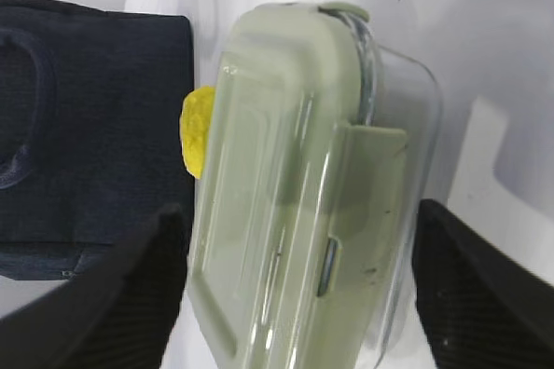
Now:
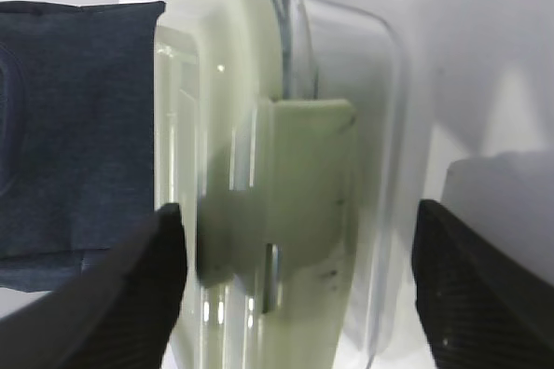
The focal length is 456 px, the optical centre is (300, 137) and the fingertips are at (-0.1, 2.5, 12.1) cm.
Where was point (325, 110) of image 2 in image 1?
[389, 136]
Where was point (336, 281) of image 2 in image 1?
[375, 278]
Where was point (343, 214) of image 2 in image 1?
[388, 223]
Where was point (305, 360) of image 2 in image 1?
[343, 341]
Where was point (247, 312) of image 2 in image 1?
[303, 293]
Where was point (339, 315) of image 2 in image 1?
[372, 308]
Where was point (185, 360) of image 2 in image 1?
[223, 343]
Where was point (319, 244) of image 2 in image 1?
[367, 245]
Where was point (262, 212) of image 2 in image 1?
[329, 213]
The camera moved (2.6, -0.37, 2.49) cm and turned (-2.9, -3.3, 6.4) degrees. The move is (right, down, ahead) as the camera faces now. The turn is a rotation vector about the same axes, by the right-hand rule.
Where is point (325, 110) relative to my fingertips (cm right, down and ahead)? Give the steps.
Match in image 1: (389, 136)
Lens distortion: small
With the camera's turn undone = (389, 136) rotated by (2.9, 3.3, -6.4) degrees = (415, 101)
Parallax in x = 415 − 325 = 90 px
Pixels from centre = 415 − 300 = 115 px
Depth = (focal length × move right − pixels from centre × move ahead) ÷ parallax = (456 × 2.6 − 115 × 2.49) ÷ 90 = (1185.6 − 286.35) ÷ 90 = 899.25 ÷ 90 = 10.0 cm
Right of the camera = (x − centre x) × depth ÷ focal length = (325 − 300) × 10.0 ÷ 456 = 0.5 cm
Down from the camera = (y − centre y) × depth ÷ focal length = (110 − 137) × 10.0 ÷ 456 = -0.6 cm
From the fingertips = (right, down, depth) − fingertips = (0.5, -0.6, 10.0) − (-0.1, 2.5, 12.1) = (0.6, -3.1, -2.1) cm
Between the fingers? no
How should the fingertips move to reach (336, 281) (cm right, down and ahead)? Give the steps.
Match in image 1: (375, 278)
Lens distortion: small
With the camera's turn undone = (375, 278) rotated by (2.9, 3.3, -6.4) degrees = (415, 244)
Parallax in x = 415 − 336 = 79 px
Pixels from centre = 415 − 300 = 115 px
Depth = (focal length × move right − pixels from centre × move ahead) ÷ parallax = (456 × 2.6 − 115 × 2.49) ÷ 79 = (1185.6 − 286.35) ÷ 79 = 899.25 ÷ 79 = 11.4 cm
Right of the camera = (x − centre x) × depth ÷ focal length = (336 − 300) × 11.4 ÷ 456 = 0.9 cm
Down from the camera = (y − centre y) × depth ÷ focal length = (281 − 137) × 11.4 ÷ 456 = 3.6 cm
From the fingertips = (right, down, depth) − fingertips = (0.9, 3.6, 11.4) − (-0.1, 2.5, 12.1) = (1.0, 1.1, -0.7) cm
Between the fingers? yes
